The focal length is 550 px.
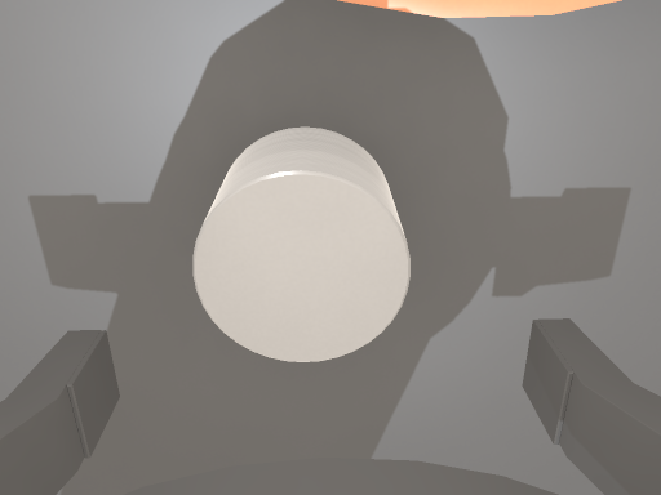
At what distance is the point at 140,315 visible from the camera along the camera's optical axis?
0.463 ft

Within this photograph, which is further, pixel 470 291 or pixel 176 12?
pixel 470 291

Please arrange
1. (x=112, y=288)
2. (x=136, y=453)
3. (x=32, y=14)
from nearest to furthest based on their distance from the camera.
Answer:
(x=32, y=14) < (x=112, y=288) < (x=136, y=453)

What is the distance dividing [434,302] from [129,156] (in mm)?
81

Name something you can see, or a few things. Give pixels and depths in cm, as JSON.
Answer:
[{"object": "cylinder", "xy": [302, 248], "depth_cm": 9.9}]

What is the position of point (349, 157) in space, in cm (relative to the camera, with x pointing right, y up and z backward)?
(0.4, 1.7, -10.7)

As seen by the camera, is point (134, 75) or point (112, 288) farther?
point (112, 288)

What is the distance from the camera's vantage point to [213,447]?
161mm

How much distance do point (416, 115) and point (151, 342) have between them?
0.289 feet

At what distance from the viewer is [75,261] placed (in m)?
0.134

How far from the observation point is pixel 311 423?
0.518ft

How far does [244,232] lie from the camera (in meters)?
0.097

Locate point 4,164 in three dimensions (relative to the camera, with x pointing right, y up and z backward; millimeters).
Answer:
(-73, 19, -123)

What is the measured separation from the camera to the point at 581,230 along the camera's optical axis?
0.435 feet

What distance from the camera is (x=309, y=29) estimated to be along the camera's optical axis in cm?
11.2

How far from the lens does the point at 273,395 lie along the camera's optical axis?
15.3 centimetres

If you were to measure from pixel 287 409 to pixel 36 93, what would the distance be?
10.0 cm

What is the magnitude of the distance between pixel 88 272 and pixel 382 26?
90mm
